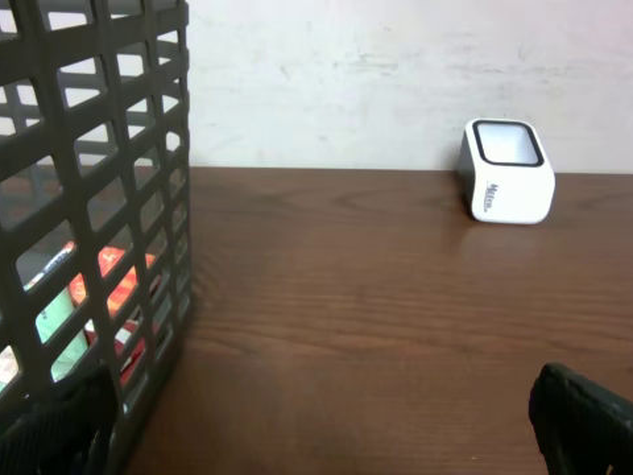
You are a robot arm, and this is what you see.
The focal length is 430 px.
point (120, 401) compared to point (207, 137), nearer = point (120, 401)
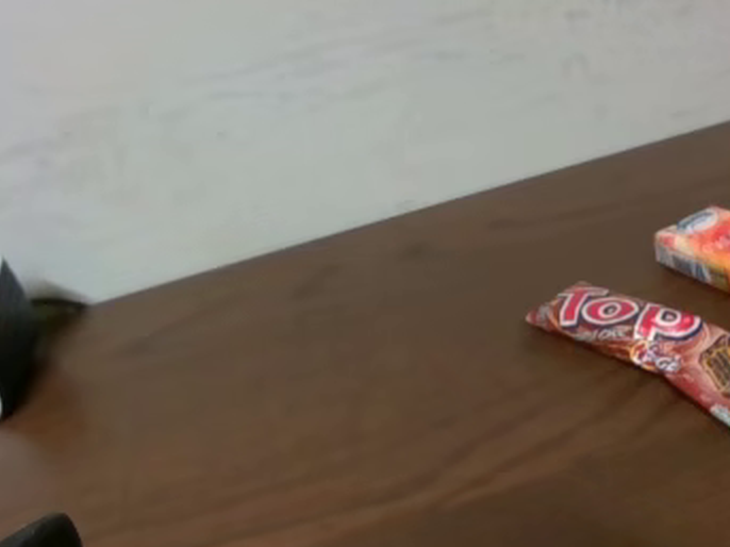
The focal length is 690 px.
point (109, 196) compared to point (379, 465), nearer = point (379, 465)
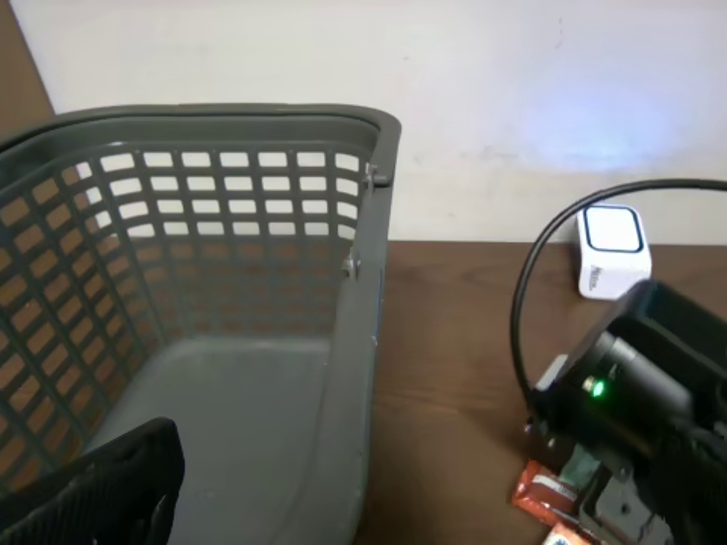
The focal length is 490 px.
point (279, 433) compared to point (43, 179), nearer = point (43, 179)
